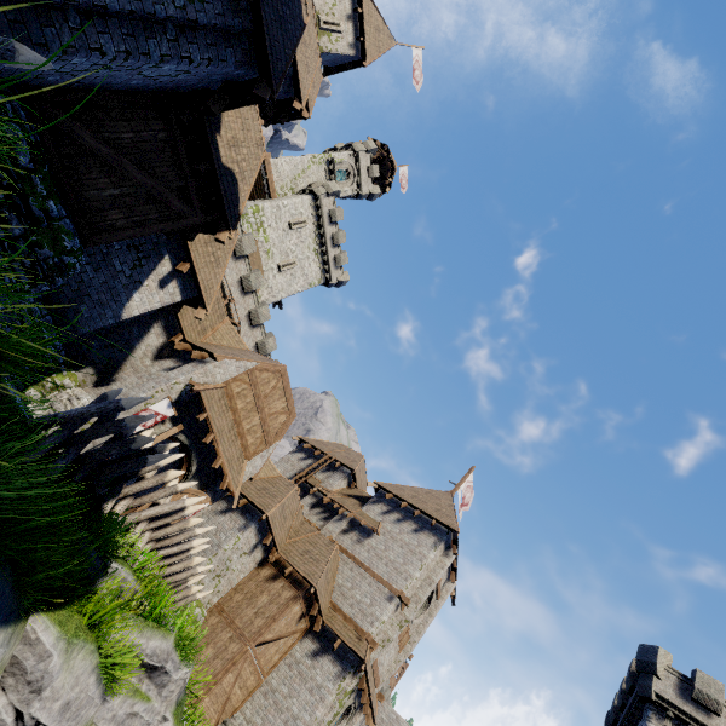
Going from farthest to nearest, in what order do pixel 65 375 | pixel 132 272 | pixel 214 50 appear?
pixel 65 375, pixel 132 272, pixel 214 50

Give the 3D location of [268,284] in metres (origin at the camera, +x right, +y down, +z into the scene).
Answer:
(-9.88, -8.15, 40.30)

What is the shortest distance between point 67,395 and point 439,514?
22256mm

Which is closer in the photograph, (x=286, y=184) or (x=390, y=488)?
(x=390, y=488)

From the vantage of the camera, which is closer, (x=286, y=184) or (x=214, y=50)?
(x=214, y=50)

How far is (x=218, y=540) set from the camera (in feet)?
63.4

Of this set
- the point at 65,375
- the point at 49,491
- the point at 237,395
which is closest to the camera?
the point at 49,491

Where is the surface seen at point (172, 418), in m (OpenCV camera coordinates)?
(-7.49, 2.16, 15.34)

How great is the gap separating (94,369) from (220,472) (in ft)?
22.0

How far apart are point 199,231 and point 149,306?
3395 millimetres

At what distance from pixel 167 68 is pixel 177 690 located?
507 inches

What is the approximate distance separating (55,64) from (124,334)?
36.7 ft

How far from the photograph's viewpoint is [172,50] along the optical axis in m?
6.80

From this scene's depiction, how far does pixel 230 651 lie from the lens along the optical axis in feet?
57.7

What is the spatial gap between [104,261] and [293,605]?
57.1 ft

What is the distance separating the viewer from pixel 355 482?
101 feet

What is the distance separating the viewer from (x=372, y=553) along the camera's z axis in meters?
24.6

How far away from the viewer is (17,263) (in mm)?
7676

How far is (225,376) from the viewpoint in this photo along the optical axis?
16.3 meters

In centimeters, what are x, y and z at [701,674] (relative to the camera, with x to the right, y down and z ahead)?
(2080, 1914, 2402)

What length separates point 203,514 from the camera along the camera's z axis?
2076 cm

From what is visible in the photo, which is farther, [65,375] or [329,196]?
[329,196]

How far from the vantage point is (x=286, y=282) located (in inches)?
1651
